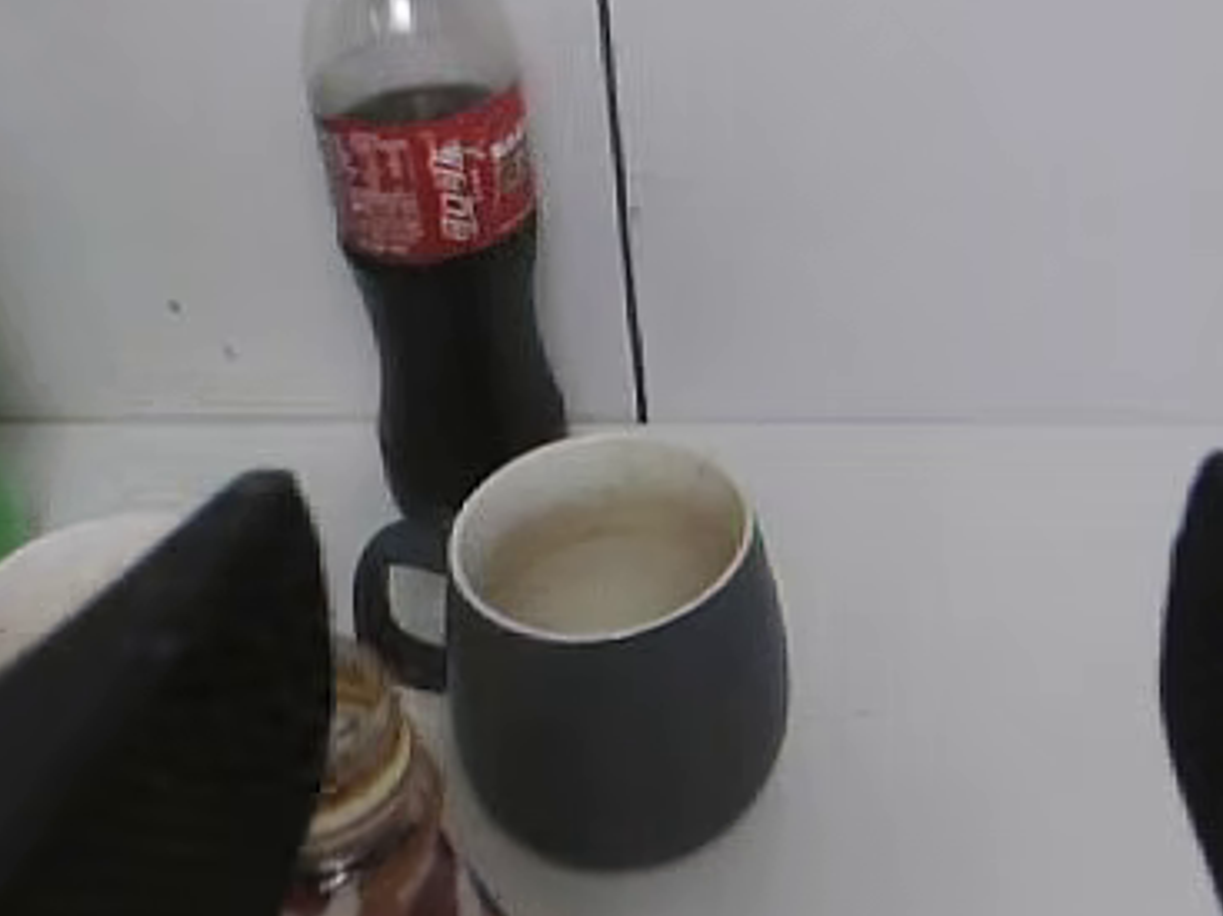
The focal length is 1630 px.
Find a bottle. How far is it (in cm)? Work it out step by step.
Location: (411, 64)
Edge pixels: (328, 170), (524, 131)
Apparent span = sqrt((524 - 328)^2 + (170 - 131)^2) = 200 px
Real span ≈ 5.4 cm
Depth = focal length * real span / apparent span = 1630 * 5.4 / 200 = 44.0 cm
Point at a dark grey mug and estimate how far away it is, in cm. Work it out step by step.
Location: (611, 661)
Edge pixels: (502, 471), (702, 844)
Apparent span = sqrt((702 - 502)^2 + (844 - 471)^2) = 423 px
Real span ≈ 10.5 cm
Depth = focal length * real span / apparent span = 1630 * 10.5 / 423 = 40.5 cm
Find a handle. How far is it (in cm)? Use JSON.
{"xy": [404, 547], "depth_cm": 46.4}
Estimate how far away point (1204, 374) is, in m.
0.538
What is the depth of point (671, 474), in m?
0.430
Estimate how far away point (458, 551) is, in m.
0.394
